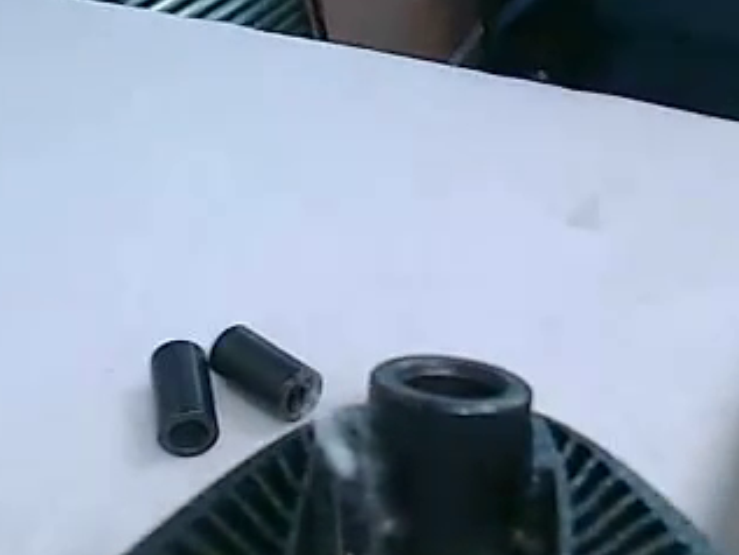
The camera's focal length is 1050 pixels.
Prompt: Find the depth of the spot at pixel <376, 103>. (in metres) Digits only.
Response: 0.491

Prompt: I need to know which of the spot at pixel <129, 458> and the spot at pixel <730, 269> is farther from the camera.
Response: spot at pixel <730, 269>

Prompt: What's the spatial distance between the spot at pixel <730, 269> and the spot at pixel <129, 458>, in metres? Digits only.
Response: 0.212

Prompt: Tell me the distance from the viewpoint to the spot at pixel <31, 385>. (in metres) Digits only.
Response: 0.349

